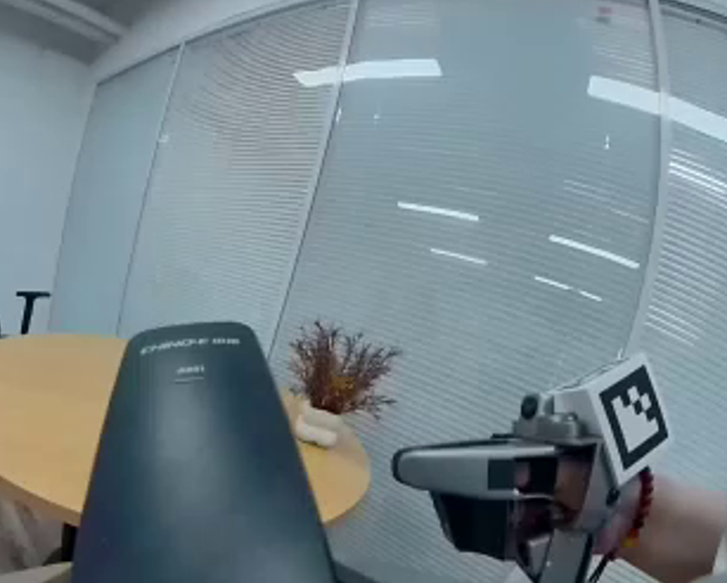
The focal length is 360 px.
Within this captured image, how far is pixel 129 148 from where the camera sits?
1.977 metres

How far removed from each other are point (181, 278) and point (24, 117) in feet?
6.957

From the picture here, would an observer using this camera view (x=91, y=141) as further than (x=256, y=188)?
Yes

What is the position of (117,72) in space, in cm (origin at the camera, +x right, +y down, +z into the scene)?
(-161.4, -179.3, 219.8)

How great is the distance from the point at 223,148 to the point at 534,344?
4.911 feet

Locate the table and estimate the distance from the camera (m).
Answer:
(27,408), 0.375 m

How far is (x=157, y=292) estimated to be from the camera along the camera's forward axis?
5.430 feet

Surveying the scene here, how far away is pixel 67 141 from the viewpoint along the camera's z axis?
2234 millimetres

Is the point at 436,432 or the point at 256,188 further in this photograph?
the point at 256,188

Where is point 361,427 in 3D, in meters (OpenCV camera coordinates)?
(0.011, 0.453, 1.193)

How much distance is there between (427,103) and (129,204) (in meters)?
1.677

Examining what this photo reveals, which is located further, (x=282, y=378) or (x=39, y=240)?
(x=39, y=240)

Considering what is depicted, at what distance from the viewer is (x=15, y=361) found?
1.686ft

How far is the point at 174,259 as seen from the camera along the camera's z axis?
1645 mm

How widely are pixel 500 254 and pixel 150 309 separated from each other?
5.206 feet

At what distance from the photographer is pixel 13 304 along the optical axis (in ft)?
6.293

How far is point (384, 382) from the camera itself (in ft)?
3.951

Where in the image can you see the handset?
(202, 551)

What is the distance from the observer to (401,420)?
1.161m
